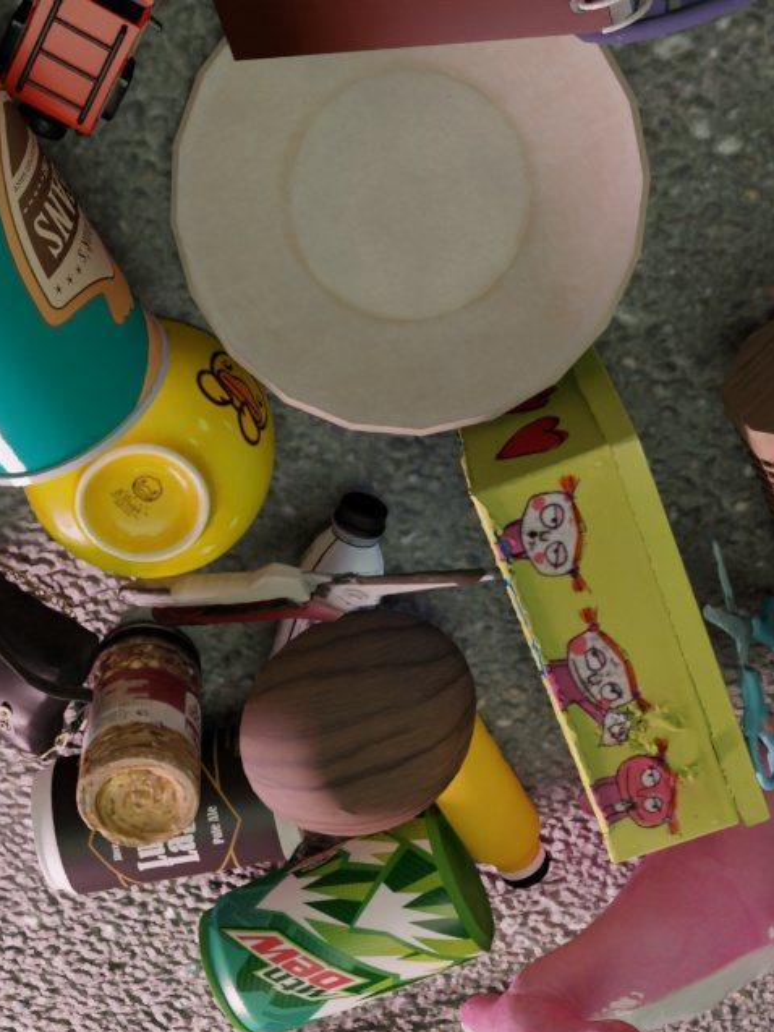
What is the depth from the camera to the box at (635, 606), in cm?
67.2
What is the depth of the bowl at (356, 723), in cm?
70.0
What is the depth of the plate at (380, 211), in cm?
59.9
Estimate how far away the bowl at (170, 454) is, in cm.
65.4
